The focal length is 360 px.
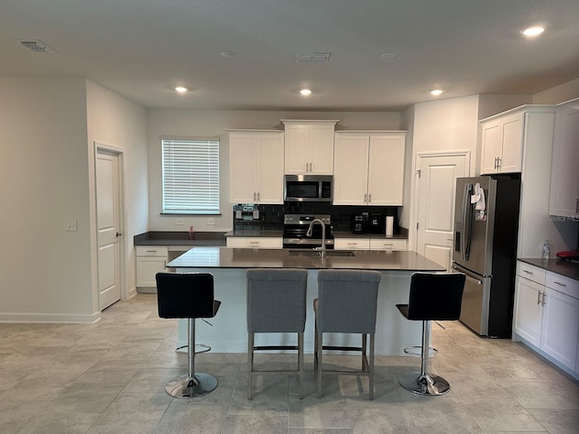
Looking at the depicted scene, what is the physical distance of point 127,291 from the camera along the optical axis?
5.12m

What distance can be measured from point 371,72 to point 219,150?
291 centimetres

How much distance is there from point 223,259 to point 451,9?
2.60 meters

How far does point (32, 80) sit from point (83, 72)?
70 centimetres

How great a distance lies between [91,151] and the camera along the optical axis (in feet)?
13.6

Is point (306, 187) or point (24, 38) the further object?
point (306, 187)

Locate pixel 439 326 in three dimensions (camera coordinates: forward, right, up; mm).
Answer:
(4310, 1786, -1306)

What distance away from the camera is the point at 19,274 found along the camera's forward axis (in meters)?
4.21

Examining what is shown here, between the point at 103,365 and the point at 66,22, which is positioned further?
the point at 103,365

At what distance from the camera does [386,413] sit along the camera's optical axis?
2588 mm

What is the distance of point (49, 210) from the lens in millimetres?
4146

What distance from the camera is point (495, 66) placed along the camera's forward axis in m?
3.48

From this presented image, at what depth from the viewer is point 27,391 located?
9.23 feet

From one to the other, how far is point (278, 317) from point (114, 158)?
3482mm

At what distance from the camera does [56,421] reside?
246 cm

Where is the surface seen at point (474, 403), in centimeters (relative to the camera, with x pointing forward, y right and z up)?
(273, 139, -141)

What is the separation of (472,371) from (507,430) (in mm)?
836

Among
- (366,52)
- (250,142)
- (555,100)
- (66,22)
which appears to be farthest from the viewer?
(250,142)

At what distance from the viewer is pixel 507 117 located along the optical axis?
394 centimetres

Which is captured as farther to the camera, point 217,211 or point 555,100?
point 217,211

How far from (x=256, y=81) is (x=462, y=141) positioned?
269 cm

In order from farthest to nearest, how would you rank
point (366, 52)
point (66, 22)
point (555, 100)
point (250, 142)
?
point (250, 142) > point (555, 100) > point (366, 52) > point (66, 22)

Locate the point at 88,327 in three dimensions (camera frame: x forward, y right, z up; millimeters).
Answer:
(4135, -2306, -1266)
